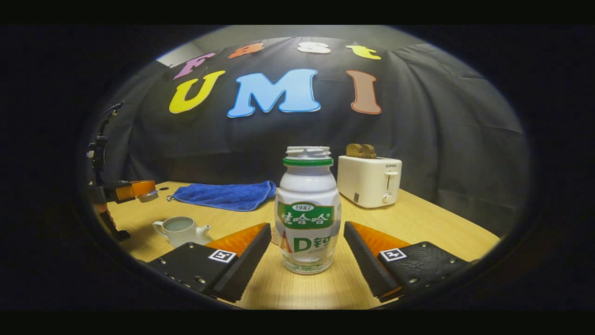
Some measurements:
### So how far is point (318, 264) from the white bottle at (307, 214) (millimetres)?
92

### Which of point (208, 253) and point (249, 213) is the camera farther from?
point (249, 213)

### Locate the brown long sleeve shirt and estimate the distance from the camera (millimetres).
can't see any brown long sleeve shirt

### Let me check the distance from the white toaster at (370, 180) to point (315, 216). I need it in millimetres.
277

### I'd like the distance from the camera to point (340, 95). I need it in millimetres.
438

